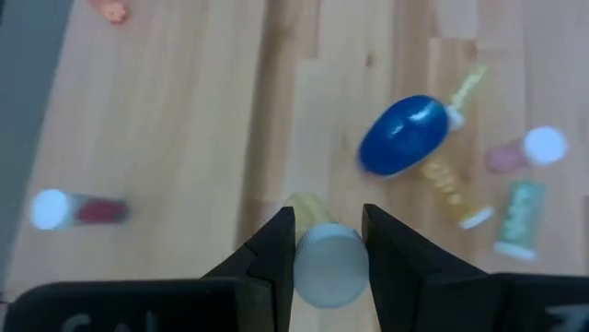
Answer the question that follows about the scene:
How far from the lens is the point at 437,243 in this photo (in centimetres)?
26.4

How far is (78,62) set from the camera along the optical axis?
28.4 centimetres

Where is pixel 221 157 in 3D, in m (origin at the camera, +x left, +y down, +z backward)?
(0.064, -0.010, -0.252)

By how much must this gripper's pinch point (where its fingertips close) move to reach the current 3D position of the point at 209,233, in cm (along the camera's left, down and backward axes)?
(8.2, 3.3, -13.2)

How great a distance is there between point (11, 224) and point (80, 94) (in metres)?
0.16

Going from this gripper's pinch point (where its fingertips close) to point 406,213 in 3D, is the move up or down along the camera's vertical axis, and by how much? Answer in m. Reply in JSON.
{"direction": "down", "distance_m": 0.021}

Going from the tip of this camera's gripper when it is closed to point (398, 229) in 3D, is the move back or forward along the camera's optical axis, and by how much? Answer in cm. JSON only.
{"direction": "back", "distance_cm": 2.6}

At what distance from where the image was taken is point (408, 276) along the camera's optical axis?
0.07 meters

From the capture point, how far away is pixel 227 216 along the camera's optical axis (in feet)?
0.80

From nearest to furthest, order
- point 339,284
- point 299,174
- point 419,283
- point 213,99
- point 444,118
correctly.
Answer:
point 419,283
point 339,284
point 444,118
point 213,99
point 299,174

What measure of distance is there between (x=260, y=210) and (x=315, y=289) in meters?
0.20

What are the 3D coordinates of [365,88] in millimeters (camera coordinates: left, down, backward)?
(-68, -79, -296)

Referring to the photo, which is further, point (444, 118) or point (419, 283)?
point (444, 118)

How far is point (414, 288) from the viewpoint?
67 mm

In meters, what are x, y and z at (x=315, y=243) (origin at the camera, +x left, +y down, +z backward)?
(-0.005, 0.023, -0.092)

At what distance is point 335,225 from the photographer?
3.68 inches

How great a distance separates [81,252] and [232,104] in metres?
0.18

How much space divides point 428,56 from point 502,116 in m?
0.09

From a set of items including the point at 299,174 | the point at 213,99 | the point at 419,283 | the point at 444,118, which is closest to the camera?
the point at 419,283

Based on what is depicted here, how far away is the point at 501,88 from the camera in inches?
11.07

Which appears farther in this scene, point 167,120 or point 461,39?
point 461,39

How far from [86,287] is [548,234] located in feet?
1.08

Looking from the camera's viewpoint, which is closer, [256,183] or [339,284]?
[339,284]

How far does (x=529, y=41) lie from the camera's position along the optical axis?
285 millimetres

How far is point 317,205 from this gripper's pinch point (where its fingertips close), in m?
0.17

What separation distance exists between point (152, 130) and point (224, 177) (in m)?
0.08

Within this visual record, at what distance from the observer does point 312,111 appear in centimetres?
29.9
